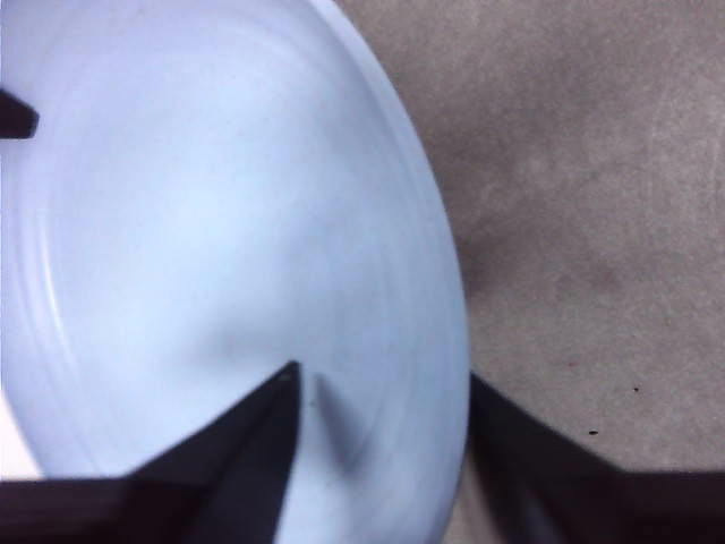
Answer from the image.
depth check: the spot at pixel (x=697, y=298) vs the spot at pixel (x=135, y=186), which is farther
The spot at pixel (x=697, y=298)

In three-dimensional space, how far apart are the spot at pixel (x=135, y=186) and the spot at pixel (x=697, y=298)?
About 24.3 centimetres

farther from camera: the spot at pixel (x=552, y=382) than the spot at pixel (x=184, y=414)? Write 1 for yes and 0 for no.
1

Say the depth of the spot at pixel (x=673, y=368).
About 25.9 centimetres

Estimate how far the spot at pixel (x=673, y=368) lies from the spot at pixel (x=552, y=382) in the physical scene.
About 6.7 centimetres

whats closer to the camera the spot at pixel (x=552, y=110) or the spot at pixel (x=92, y=459)
The spot at pixel (x=92, y=459)

How distant is the spot at pixel (x=184, y=414) from the spot at pixel (x=552, y=110)?
About 21.7 centimetres

